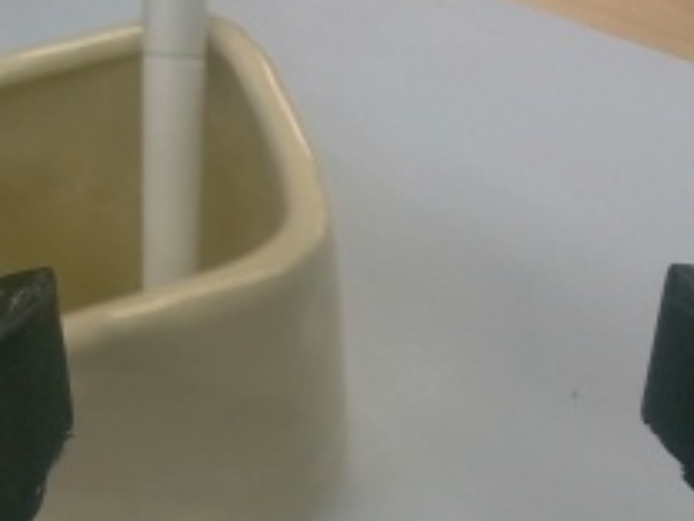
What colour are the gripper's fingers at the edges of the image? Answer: Black or very dark grey
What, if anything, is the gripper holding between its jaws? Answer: The gripper does not appear to be holding anything.
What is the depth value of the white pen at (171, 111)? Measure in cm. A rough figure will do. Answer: Approximately 15 cm
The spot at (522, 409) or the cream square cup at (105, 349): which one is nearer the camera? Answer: The cream square cup at (105, 349)
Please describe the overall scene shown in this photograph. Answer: A glossy, cream-coloured container with rounded corners stands on a pale surface, and a white, stick-like object rests inside it. Parts of a gripper are visible at the left and right edges, and a small area of light brown surface appears in the upper right corner.
